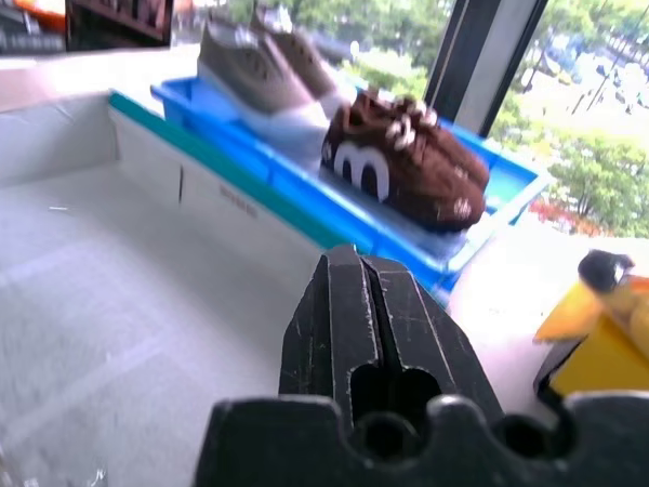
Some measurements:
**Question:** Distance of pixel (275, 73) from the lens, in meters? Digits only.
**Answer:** 0.361

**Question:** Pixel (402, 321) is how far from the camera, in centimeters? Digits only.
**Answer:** 7.0

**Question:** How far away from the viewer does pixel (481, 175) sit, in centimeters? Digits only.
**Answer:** 34.7

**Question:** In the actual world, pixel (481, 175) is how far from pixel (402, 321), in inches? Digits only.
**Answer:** 12.1

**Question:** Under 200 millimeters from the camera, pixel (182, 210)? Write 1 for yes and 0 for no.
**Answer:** 0

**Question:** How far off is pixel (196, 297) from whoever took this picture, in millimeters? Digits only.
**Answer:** 284

